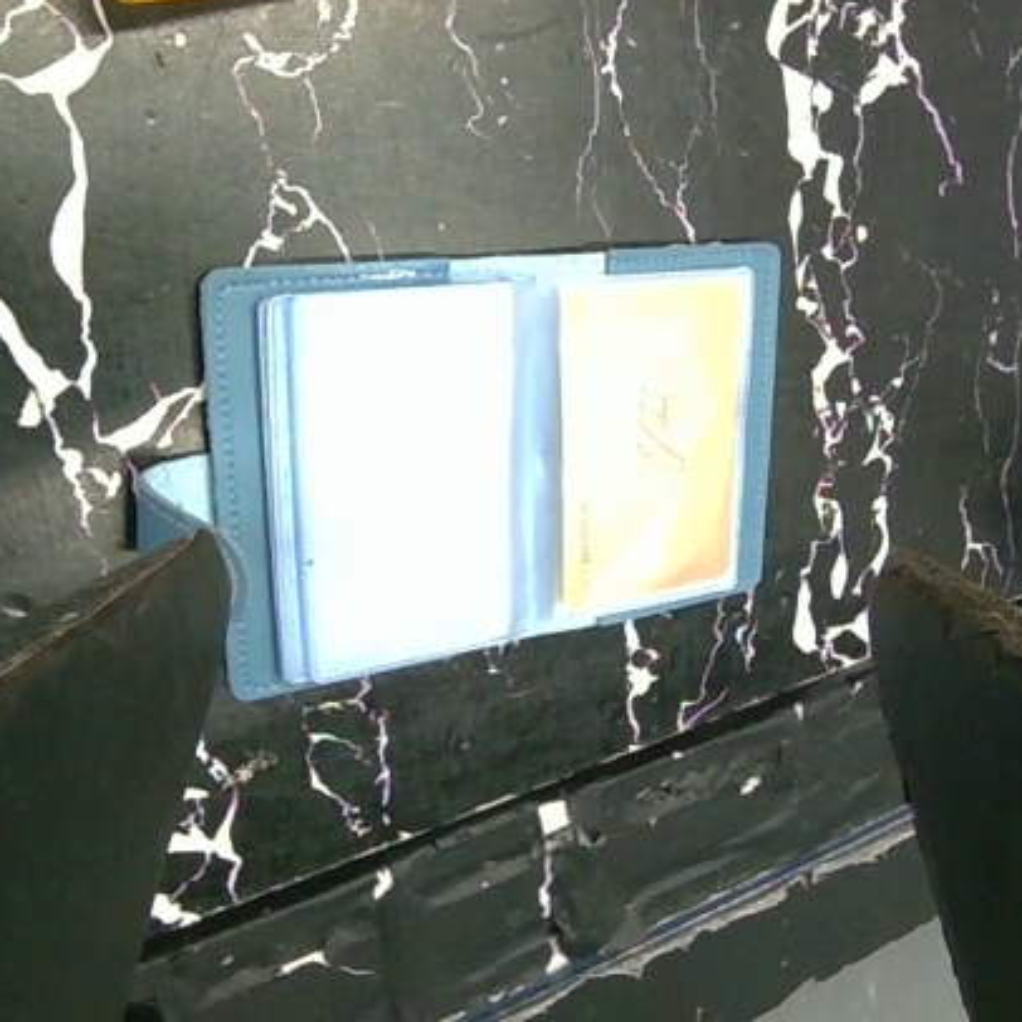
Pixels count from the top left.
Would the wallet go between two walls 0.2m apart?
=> yes
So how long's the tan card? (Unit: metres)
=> approx. 0.091m
